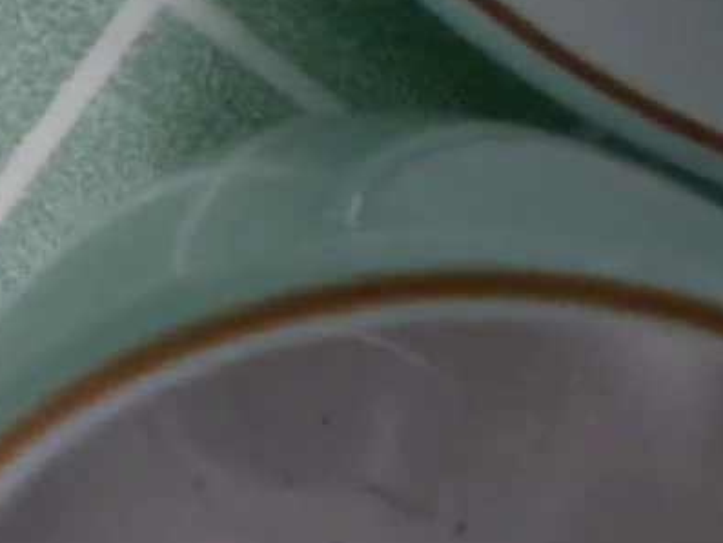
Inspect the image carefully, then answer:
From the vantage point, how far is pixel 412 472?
14.8 centimetres

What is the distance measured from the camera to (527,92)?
0.475 feet

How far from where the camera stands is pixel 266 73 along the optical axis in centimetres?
14.4

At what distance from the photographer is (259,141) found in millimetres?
142

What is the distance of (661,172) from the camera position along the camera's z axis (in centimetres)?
14.7

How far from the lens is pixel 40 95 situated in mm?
143

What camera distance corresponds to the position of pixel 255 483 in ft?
0.481

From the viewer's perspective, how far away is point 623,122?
0.126 metres

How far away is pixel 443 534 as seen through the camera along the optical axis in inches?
5.90
